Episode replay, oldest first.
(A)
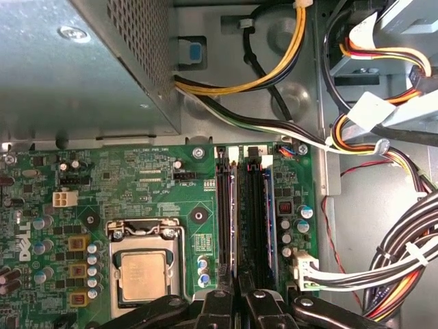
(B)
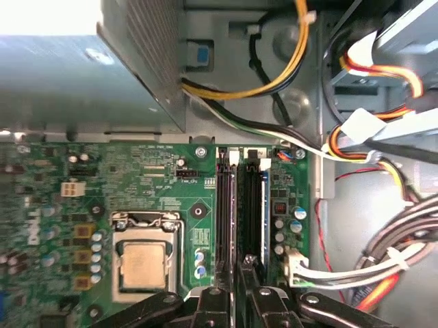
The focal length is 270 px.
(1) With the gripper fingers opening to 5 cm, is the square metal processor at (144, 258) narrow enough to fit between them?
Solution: yes
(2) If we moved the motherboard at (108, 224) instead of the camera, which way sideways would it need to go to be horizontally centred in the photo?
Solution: right
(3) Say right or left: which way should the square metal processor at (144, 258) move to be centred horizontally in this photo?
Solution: right
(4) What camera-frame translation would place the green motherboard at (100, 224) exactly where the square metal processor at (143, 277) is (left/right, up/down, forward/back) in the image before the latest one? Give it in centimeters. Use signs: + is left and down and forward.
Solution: [-3.2, +3.4, -0.7]
